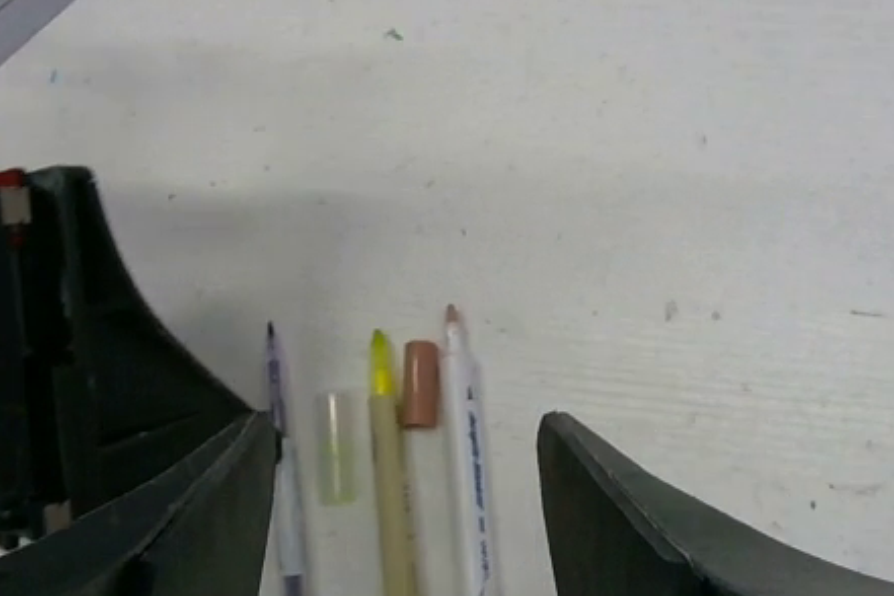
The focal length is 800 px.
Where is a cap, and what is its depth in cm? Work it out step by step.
Location: (420, 414)
Opposite edges: (420, 341), (420, 428)
Size in the image = 428 - 341 = 87 px
Actual size ≈ 3.1 cm
Distance from the camera = focal length · actual size / size in the image = 800 · 3.1 / 87 = 28.5 cm
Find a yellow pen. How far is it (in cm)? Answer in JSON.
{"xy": [398, 540], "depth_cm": 27.1}
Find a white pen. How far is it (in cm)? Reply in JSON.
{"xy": [469, 473], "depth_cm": 27.0}
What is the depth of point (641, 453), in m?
0.268
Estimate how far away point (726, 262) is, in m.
0.277
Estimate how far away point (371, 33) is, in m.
0.329
